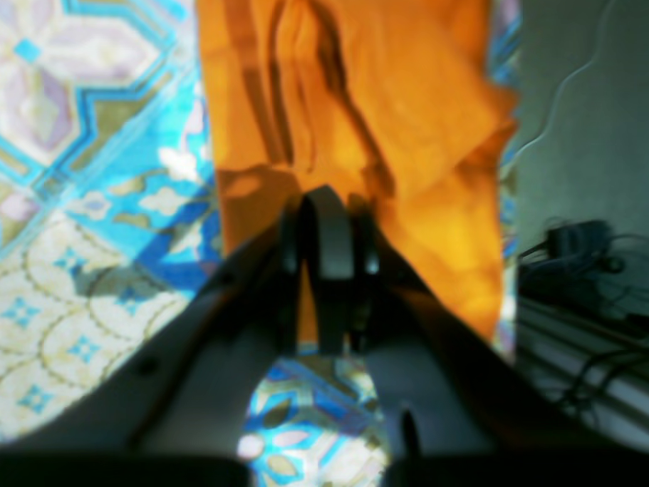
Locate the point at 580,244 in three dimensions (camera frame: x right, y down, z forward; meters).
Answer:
(0.733, 0.002, 1.101)

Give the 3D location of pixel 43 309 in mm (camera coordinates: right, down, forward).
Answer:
(-117, 28, 161)

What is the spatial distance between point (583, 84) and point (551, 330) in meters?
1.055

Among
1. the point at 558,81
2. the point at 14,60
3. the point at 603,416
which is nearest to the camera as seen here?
the point at 14,60

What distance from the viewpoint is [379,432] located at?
0.206 metres

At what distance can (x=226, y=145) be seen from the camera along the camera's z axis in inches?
6.34

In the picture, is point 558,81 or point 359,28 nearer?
point 359,28

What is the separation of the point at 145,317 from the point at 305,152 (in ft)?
0.326

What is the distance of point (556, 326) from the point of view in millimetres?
264

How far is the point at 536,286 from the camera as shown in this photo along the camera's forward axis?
3.575 feet

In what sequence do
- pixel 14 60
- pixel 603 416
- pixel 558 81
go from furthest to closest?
1. pixel 558 81
2. pixel 603 416
3. pixel 14 60

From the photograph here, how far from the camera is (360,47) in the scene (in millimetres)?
155

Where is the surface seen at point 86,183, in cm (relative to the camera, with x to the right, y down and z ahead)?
(-9.7, -2.4, 15.8)

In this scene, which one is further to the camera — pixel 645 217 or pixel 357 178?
pixel 645 217

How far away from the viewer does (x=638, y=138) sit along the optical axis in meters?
1.096

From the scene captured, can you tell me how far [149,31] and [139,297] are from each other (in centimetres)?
11.0

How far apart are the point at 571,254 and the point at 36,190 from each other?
49.31 inches

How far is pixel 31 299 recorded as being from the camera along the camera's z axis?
15.9cm

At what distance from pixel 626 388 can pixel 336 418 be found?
0.152 metres

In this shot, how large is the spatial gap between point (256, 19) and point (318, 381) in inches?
6.50

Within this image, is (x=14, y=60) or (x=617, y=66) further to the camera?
(x=617, y=66)

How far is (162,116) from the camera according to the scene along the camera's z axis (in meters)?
0.161

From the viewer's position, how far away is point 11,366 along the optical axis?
161 mm
